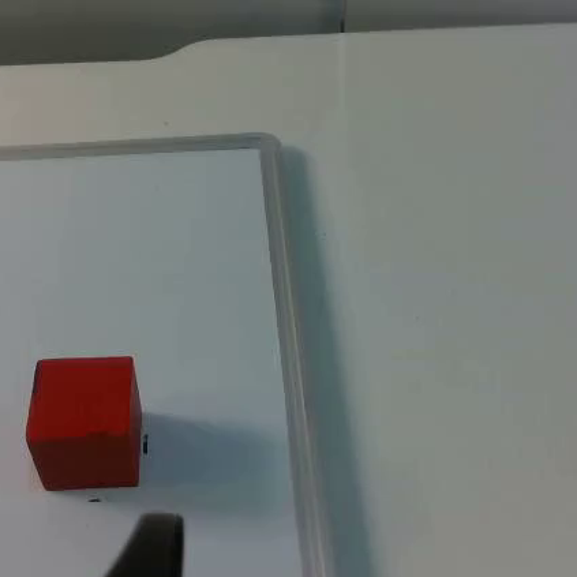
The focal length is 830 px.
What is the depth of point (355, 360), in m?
0.491
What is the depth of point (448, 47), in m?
0.716
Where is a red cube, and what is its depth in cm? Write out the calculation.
Location: (85, 405)
Edge pixels: (81, 360), (85, 488)
Size in pixels = √((85 − 81)² + (488 − 360)²) = 128 px
Actual size ≈ 6.6 cm
Distance = focal length × actual size / size in pixels = 830 × 6.6 / 128 = 42.8 cm
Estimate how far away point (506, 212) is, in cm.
57.1
